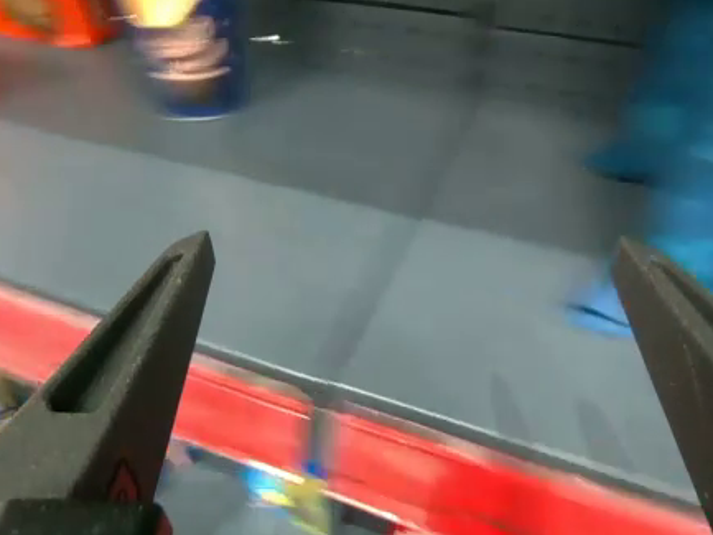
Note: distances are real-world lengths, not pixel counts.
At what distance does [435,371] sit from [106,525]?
0.662 feet

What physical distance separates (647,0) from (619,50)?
0.04 meters

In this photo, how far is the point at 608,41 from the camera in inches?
15.34

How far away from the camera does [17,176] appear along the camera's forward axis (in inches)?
14.49

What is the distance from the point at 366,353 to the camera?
0.26 m

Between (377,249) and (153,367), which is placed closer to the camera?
(153,367)

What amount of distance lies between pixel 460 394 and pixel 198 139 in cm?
26.6

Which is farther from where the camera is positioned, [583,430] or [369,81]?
[369,81]

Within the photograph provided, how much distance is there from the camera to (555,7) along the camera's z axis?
38.9cm

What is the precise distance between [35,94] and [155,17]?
0.499 feet

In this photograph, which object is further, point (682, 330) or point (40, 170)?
point (40, 170)

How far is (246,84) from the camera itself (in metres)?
0.45

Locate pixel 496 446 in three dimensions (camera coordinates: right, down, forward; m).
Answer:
(0.059, 0.075, 0.226)

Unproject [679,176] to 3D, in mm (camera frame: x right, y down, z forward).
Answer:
(150, -42, 246)

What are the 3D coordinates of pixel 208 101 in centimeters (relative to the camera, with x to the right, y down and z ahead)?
(-10.8, -12.2, 40.5)

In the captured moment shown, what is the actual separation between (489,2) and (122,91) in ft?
0.98

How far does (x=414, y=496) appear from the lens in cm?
24.5

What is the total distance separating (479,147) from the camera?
1.260ft

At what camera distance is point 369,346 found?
264 millimetres

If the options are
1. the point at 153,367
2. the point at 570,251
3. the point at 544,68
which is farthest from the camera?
the point at 544,68

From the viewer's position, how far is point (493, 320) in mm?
273

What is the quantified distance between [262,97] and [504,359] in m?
0.29

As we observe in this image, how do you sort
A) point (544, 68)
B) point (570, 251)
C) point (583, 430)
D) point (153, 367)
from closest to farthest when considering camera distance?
point (153, 367), point (583, 430), point (570, 251), point (544, 68)
